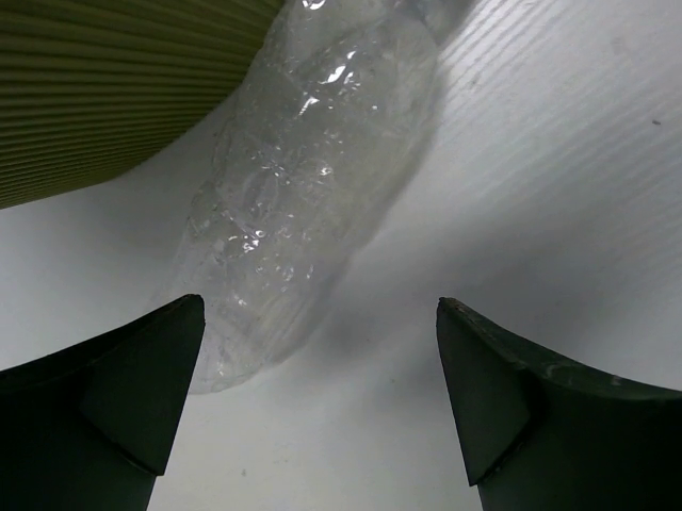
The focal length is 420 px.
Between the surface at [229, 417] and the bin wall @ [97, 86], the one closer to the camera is the bin wall @ [97, 86].
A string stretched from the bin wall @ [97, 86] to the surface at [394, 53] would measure 0.110 m.
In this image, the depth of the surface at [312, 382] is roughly 0.234 m.
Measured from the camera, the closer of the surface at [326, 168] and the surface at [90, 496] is the surface at [90, 496].
